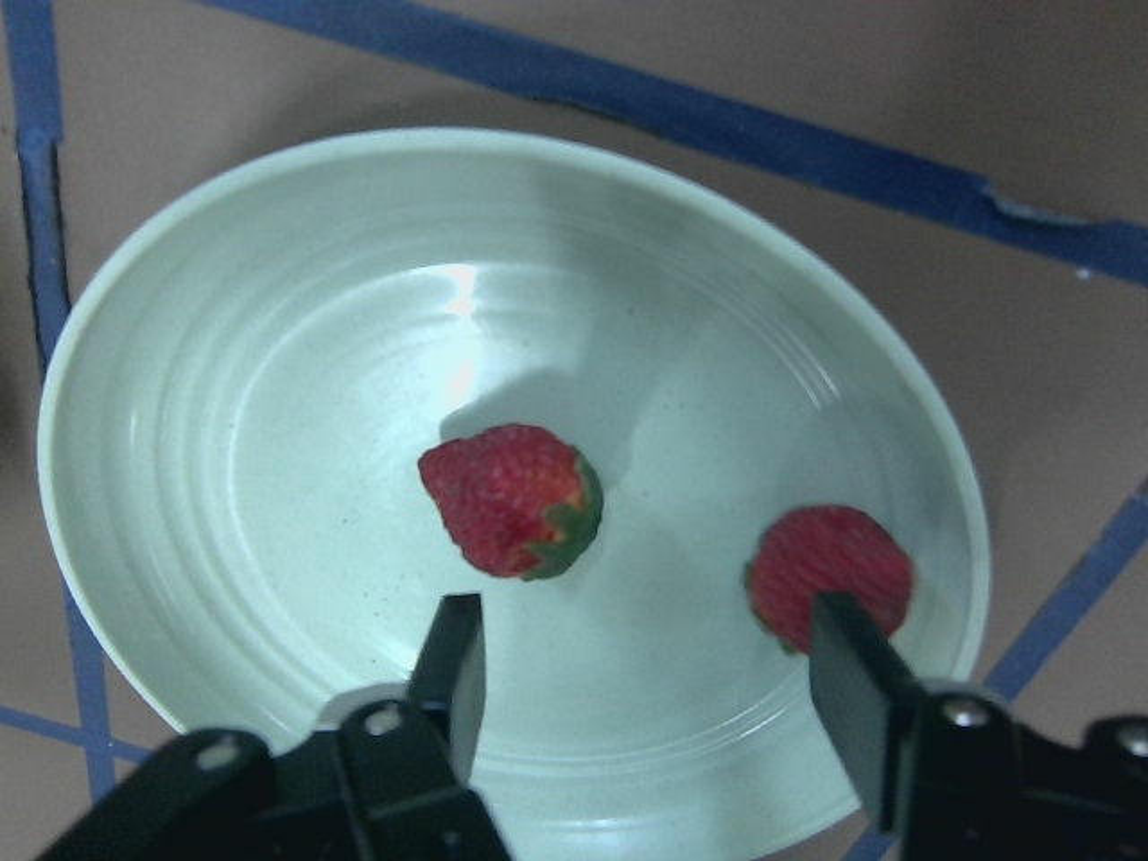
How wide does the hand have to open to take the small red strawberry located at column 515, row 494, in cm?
Around 3.0 cm across.
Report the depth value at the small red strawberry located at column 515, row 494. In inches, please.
Close to 6.3 in.
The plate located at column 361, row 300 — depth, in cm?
It's roughly 16.5 cm from the lens.
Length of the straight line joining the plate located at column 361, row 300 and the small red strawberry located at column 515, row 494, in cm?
About 4.9 cm apart.
